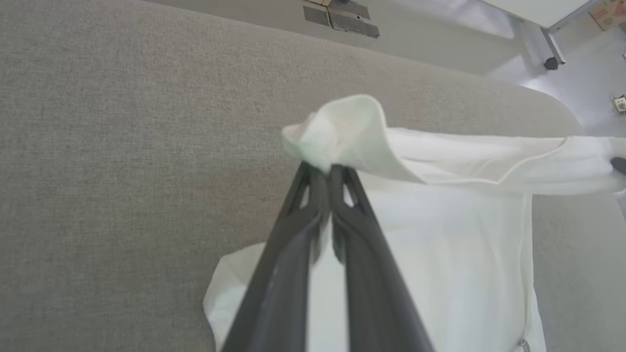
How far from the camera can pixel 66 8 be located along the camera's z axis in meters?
0.209

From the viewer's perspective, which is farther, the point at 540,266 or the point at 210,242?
the point at 540,266

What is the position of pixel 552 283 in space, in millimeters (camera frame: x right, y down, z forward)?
(251, 113, 356)

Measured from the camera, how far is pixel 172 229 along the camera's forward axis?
0.195m

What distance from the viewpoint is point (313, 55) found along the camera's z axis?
0.976ft

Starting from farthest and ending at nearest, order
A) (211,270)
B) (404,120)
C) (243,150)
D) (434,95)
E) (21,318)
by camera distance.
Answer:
1. (434,95)
2. (404,120)
3. (243,150)
4. (211,270)
5. (21,318)

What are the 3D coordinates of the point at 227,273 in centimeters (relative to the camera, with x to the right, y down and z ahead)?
(-5.1, 5.7, 20.2)

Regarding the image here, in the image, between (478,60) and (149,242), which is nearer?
(149,242)

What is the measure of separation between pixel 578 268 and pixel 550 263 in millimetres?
59

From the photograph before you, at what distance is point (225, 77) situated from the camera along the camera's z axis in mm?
245

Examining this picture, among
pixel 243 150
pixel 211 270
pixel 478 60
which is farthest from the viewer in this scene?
pixel 478 60

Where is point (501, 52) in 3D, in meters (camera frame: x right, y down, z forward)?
(0.738, -0.483, 1.257)

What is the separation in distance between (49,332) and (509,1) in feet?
4.927

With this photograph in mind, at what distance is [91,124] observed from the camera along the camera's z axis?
7.56 inches

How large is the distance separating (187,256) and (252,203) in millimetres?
50

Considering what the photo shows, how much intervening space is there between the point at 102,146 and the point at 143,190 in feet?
0.116

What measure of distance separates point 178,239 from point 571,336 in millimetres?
392

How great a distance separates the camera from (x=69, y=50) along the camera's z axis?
0.200 m

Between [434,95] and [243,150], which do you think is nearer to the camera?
[243,150]

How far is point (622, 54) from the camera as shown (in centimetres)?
221.4

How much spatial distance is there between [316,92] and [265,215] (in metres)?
0.117

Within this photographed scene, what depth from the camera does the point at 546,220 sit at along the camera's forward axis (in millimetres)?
389

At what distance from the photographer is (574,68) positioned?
161.5 cm
